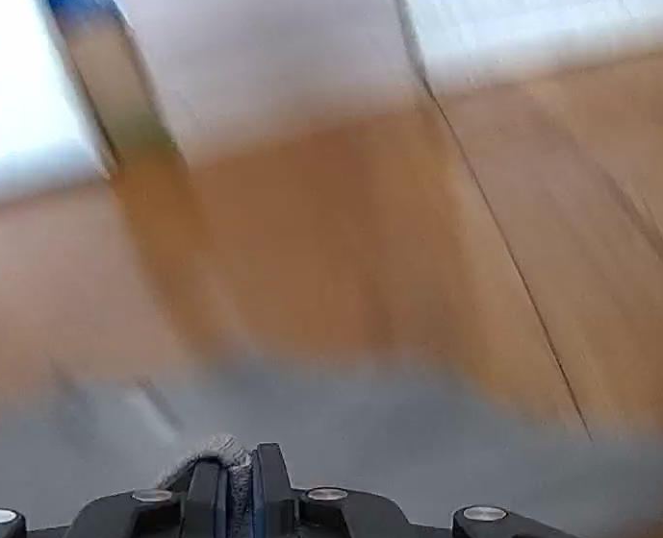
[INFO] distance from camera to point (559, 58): 110.9 centimetres.
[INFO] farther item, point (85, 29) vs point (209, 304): Point (85, 29).
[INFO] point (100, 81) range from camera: 128.4 centimetres.
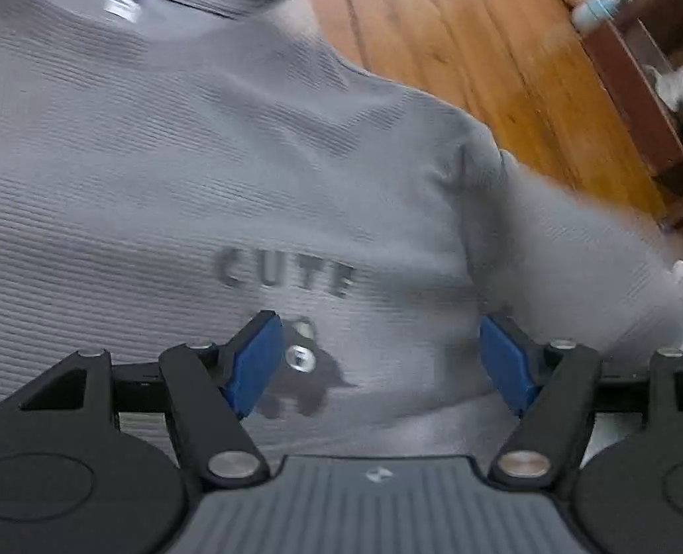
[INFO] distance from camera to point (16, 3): 15.7 centimetres.
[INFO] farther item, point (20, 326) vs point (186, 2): Point (186, 2).
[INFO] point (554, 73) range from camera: 63.6 centimetres.
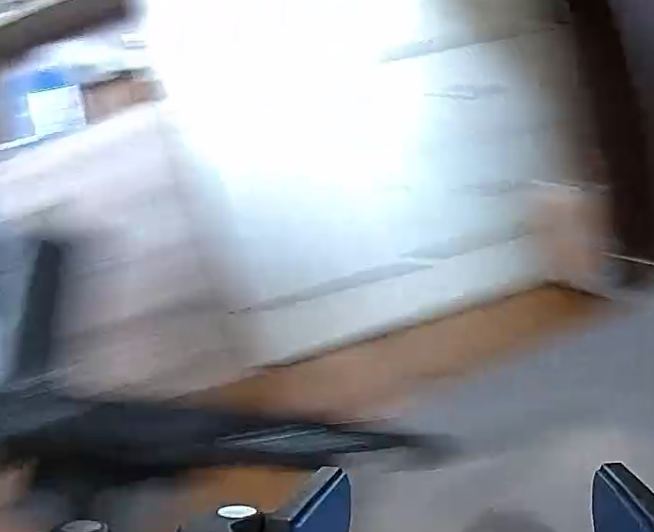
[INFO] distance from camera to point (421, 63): 141.5 centimetres.
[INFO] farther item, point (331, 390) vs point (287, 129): Point (287, 129).
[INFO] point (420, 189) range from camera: 145.1 centimetres.
